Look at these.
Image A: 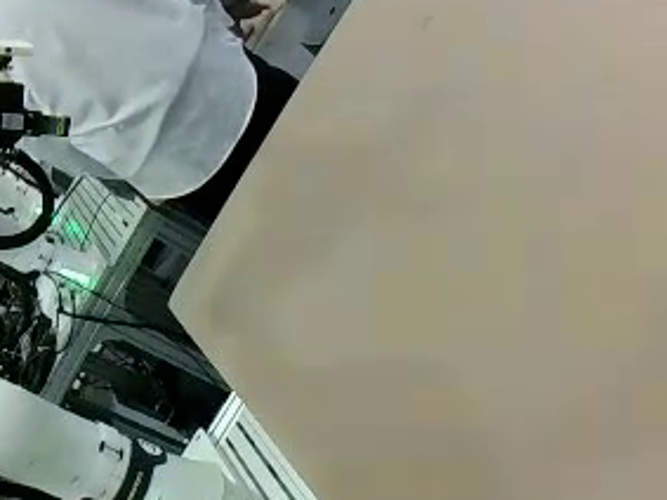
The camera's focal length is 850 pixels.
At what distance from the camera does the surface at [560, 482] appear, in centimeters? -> 54.7 centimeters
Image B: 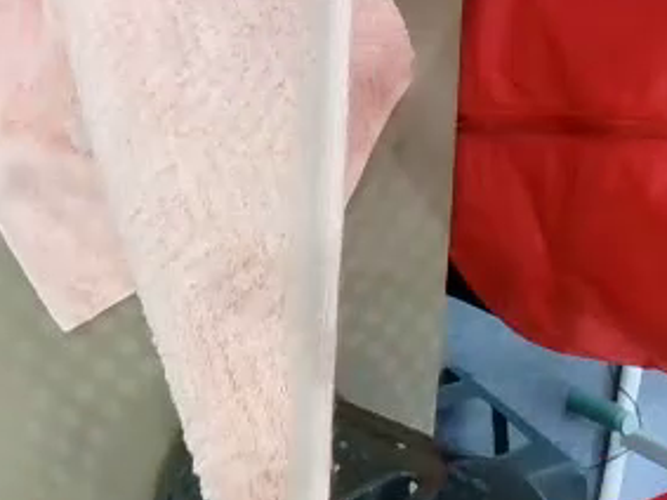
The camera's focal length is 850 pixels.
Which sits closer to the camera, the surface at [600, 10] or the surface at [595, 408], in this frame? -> The surface at [600, 10]
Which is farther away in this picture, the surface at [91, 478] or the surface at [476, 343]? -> The surface at [476, 343]
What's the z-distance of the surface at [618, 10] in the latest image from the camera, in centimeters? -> 51.6 centimeters
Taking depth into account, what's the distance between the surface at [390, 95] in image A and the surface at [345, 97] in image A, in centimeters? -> 11.0 centimeters
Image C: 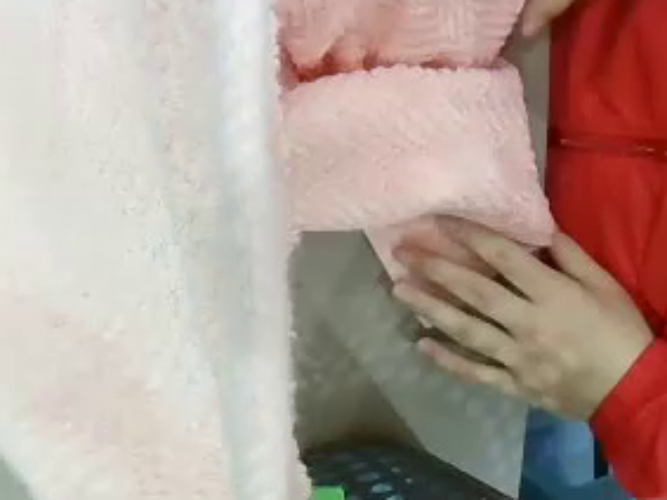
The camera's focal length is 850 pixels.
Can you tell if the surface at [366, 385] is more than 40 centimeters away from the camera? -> Yes
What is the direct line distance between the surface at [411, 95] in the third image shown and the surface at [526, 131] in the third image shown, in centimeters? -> 9.7 centimeters
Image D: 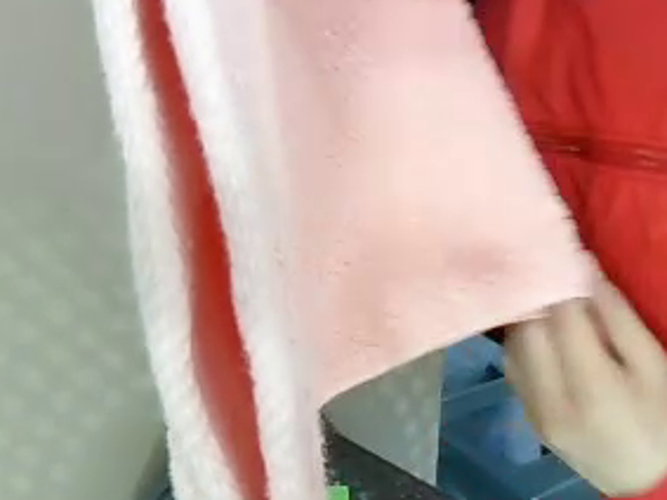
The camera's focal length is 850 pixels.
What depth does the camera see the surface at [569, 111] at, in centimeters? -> 48.9 centimeters
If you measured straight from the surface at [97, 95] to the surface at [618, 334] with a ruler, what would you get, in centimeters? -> 32.2 centimeters
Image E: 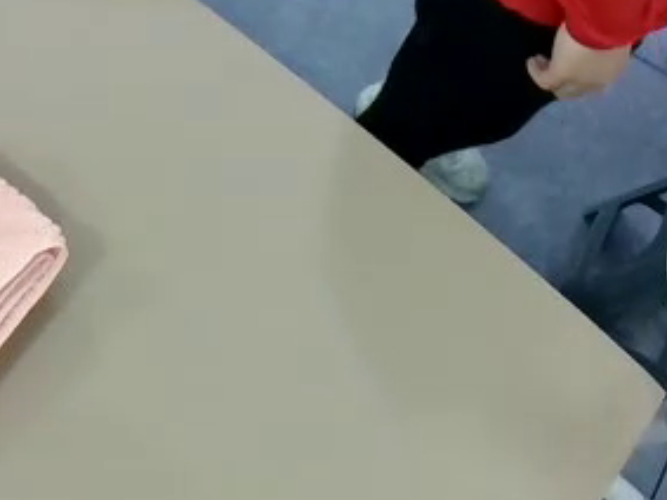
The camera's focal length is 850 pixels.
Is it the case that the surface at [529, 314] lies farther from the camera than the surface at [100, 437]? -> Yes
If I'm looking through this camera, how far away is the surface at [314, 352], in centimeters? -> 67.7 centimeters
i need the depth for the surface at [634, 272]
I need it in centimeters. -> 142.1 centimeters
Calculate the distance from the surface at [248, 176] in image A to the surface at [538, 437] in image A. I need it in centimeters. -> 74.2 centimeters
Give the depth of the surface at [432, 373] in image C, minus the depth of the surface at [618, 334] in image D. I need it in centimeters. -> 14.6 centimeters
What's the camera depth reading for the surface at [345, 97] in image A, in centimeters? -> 110.8 centimeters
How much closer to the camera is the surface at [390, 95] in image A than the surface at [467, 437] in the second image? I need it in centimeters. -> 75.0 centimeters
